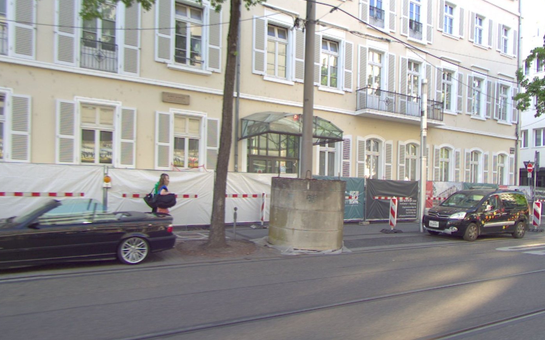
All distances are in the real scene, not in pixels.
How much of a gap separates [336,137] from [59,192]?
30.6 ft

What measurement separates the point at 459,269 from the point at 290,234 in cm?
426

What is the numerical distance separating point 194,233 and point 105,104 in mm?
5115

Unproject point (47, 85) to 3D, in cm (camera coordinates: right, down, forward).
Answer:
(-675, -243, 1169)

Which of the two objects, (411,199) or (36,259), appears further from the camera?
(411,199)

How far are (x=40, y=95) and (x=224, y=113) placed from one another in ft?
20.0

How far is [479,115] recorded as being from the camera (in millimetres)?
22324

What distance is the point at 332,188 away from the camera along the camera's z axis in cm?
1032

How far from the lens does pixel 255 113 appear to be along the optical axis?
15.1 meters

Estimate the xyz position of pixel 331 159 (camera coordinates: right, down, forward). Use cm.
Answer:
(268, -44, 1725)

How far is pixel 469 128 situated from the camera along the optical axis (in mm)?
21825

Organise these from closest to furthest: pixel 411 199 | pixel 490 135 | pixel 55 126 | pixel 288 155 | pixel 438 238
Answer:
pixel 55 126
pixel 438 238
pixel 288 155
pixel 411 199
pixel 490 135

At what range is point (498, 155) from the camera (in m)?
24.0

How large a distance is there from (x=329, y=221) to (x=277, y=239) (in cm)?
148

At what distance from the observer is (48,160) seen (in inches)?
458

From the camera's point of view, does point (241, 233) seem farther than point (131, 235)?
Yes

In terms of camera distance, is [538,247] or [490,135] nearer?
[538,247]

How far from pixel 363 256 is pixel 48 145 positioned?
31.8ft

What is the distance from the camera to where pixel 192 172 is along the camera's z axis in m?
12.9

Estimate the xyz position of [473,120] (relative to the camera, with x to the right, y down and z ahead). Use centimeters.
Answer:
(1165, -273, 2221)

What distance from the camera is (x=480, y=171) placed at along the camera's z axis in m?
22.4

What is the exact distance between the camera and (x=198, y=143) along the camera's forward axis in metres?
14.1

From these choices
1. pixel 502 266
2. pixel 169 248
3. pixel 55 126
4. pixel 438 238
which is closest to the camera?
pixel 502 266
